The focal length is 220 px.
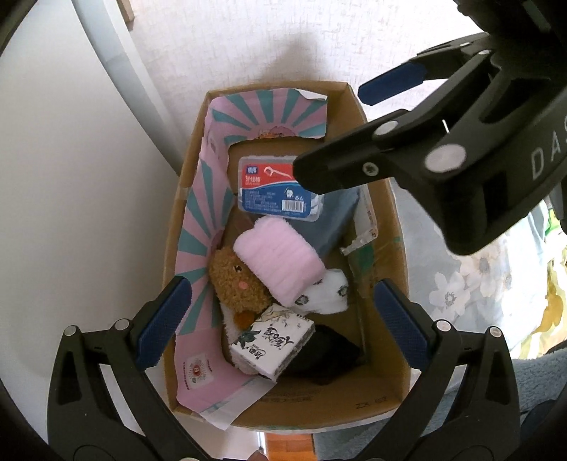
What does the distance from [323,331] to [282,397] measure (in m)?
0.075

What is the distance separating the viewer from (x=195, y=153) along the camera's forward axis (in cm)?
19.4

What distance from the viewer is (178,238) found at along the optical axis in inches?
6.54

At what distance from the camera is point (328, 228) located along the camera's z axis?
0.663 ft

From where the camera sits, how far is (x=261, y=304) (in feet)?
0.629

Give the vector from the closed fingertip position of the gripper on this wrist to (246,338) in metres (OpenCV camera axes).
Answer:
(-0.030, 0.058, 0.035)

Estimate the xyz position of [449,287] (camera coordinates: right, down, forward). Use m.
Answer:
(0.245, 0.087, 0.242)

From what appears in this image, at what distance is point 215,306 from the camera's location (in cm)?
21.7

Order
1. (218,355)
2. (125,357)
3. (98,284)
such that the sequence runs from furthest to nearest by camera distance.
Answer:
1. (218,355)
2. (98,284)
3. (125,357)

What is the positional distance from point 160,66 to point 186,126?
0.347ft

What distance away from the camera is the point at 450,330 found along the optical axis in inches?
2.28

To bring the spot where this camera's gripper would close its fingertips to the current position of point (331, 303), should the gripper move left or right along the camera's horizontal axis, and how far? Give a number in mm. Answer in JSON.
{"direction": "right", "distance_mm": 47}

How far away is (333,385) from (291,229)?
15.3 centimetres

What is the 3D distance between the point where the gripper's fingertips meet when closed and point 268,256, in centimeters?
5.8

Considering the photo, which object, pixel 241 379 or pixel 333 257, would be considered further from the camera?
pixel 333 257

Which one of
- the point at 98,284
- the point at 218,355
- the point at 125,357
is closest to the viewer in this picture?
the point at 125,357

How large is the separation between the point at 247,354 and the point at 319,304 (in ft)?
0.273

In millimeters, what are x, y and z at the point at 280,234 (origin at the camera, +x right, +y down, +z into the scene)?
(-1, 5, 190)

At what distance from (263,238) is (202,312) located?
0.095m

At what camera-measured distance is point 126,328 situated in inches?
2.42

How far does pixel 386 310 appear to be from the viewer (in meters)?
0.091

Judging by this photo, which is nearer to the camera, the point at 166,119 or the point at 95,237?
the point at 95,237

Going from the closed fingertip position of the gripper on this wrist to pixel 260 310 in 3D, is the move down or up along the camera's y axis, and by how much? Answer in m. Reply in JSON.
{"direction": "down", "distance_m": 0.041}

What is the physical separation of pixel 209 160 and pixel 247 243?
0.326 feet

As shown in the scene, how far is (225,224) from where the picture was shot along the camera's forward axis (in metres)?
0.257

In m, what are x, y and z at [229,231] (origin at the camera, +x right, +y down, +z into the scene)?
(-0.064, 0.003, 0.259)
